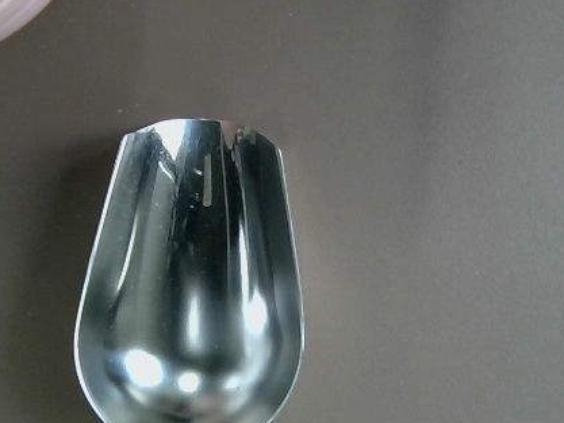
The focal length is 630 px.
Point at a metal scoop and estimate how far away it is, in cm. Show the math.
Position in the image: (190, 334)
Endpoints: (76, 360), (299, 360)
Size in the image = 299 − 76 = 223 px
Real size ≈ 9.5 cm
Depth = focal length × real size / size in the image = 630 × 9.5 / 223 = 26.8 cm
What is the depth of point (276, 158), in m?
0.27
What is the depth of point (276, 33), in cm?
28.5
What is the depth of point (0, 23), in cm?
20.7
